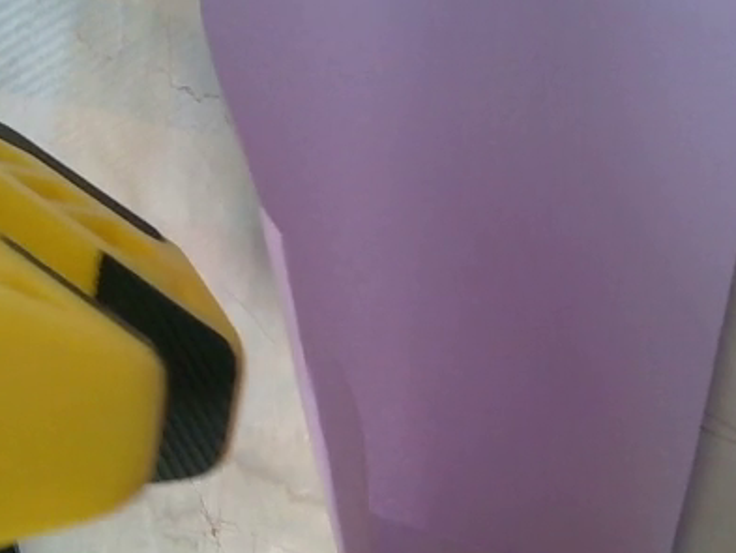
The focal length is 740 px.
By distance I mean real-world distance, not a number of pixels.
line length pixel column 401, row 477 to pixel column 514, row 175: 4.9 cm
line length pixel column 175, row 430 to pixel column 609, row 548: 5.3 cm
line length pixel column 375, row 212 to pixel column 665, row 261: 5.5 cm
